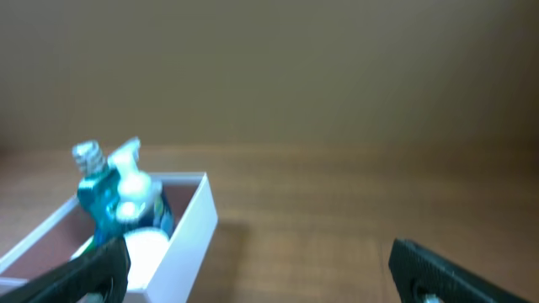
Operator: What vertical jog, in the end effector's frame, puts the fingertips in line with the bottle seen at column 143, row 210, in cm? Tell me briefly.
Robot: You'd move 14.1 centimeters down.
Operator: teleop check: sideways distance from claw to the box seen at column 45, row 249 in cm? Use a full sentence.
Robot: Measured sideways from the fingers, the position of the box seen at column 45, row 249 is 28.9 centimeters to the left.
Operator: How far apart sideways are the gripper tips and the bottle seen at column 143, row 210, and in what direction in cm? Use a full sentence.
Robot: The side offset from the fingertips to the bottle seen at column 143, row 210 works out to 15.8 centimeters to the left.
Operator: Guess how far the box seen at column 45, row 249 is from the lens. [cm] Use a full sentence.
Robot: Measured from the camera, the box seen at column 45, row 249 is 35.1 centimeters away.
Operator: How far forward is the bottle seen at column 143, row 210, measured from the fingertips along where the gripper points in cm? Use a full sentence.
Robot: The approach depth from the fingertips to the bottle seen at column 143, row 210 is about 20.9 centimeters.
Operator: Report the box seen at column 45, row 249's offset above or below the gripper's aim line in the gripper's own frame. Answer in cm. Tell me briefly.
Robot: Go 19.2 centimeters down.
